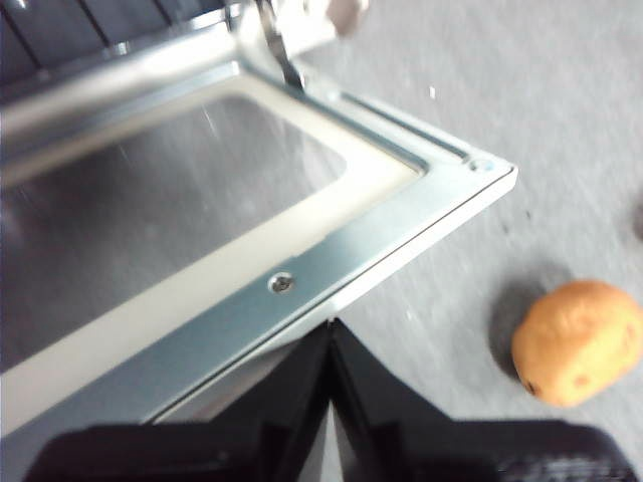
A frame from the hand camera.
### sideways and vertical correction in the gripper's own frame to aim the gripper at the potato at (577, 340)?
Move the gripper 14.2 centimeters to the right and 7.6 centimeters down.

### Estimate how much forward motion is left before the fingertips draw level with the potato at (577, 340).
Still 12.3 centimeters.

